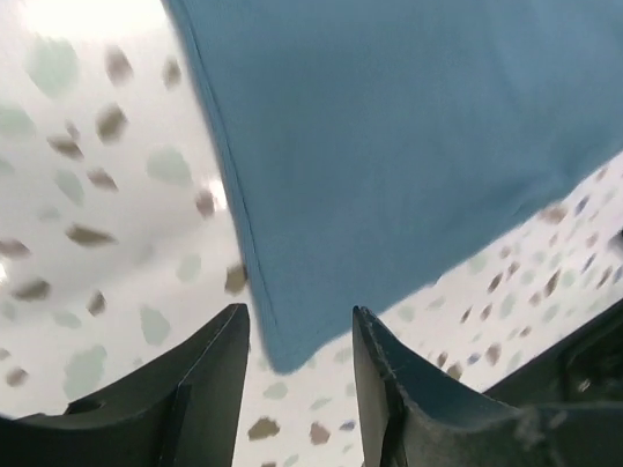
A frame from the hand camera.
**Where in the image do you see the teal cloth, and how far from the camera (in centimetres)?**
[434, 130], 25.6 cm

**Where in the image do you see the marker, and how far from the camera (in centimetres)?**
I can't spot any marker.

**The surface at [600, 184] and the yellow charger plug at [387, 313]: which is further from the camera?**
I don't see any yellow charger plug in this image.

